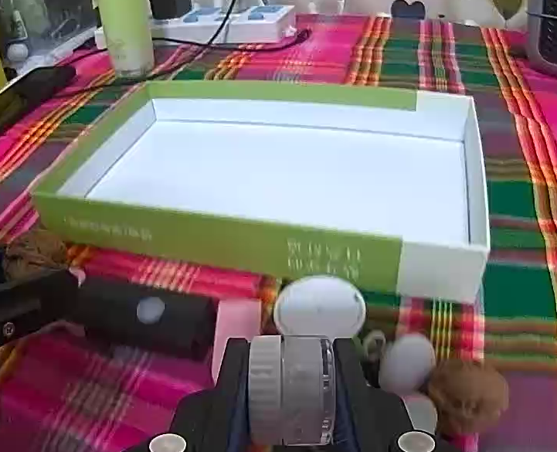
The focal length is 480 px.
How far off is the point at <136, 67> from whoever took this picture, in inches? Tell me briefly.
The distance from the camera to the point at <136, 67> is 17.9 in.

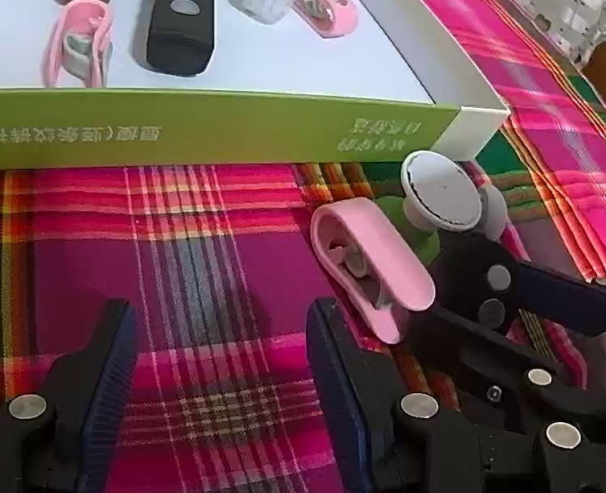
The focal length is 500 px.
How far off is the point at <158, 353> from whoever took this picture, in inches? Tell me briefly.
The distance from the camera to the point at <158, 353> is 5.2 in.

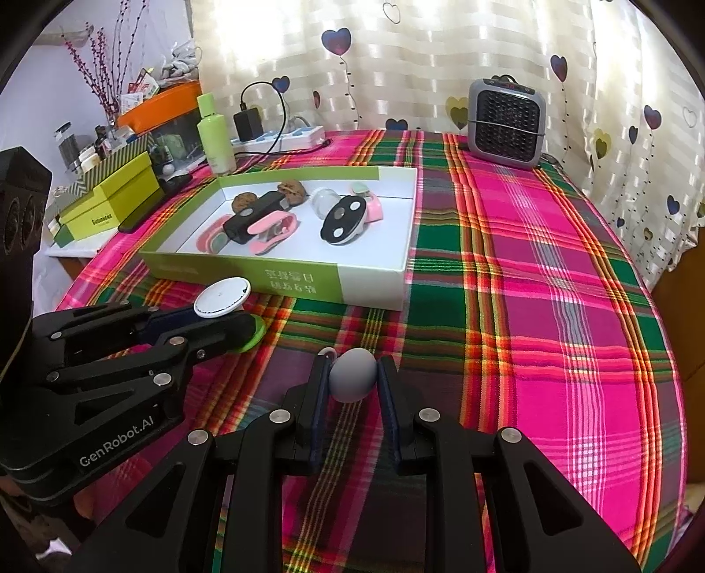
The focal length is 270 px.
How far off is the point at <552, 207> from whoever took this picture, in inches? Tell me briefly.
The distance from the camera to the point at <552, 207> is 9.5 in.

